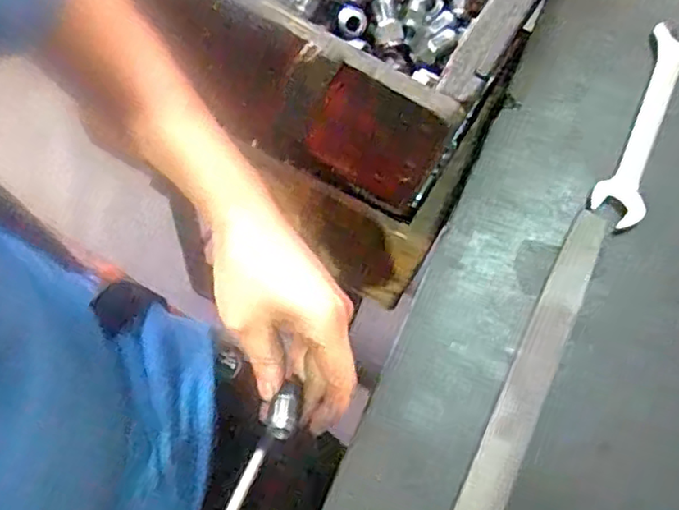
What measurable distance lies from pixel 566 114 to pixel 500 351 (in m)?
0.181

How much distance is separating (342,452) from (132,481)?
0.154m

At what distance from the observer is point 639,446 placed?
1.224 feet

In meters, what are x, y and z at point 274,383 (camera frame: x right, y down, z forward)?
(-0.039, 0.075, 0.360)

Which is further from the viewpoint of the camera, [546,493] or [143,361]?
[143,361]

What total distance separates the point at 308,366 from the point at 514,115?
0.781ft

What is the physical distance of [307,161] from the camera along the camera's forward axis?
479 millimetres

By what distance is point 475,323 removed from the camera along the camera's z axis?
38.6cm

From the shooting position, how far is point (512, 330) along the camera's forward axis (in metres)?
0.387

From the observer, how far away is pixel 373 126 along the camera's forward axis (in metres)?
0.397

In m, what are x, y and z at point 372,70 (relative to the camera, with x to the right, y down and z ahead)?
(0.017, -0.101, 0.349)

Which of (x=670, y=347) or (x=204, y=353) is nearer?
(x=670, y=347)

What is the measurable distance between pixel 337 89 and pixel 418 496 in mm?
238

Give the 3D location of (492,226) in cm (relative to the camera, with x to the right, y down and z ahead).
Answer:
(9.8, -1.8, 41.3)

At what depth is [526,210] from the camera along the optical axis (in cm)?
41.9

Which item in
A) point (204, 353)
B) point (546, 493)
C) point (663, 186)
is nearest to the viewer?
point (546, 493)

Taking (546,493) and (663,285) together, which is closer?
(546,493)

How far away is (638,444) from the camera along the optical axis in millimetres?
373

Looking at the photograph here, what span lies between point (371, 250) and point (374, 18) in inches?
6.90

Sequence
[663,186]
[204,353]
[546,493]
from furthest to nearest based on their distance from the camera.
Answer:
[204,353] → [663,186] → [546,493]

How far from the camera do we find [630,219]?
0.420 m

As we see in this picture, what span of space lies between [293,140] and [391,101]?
4.79 inches

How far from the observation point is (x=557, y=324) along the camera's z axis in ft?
1.283
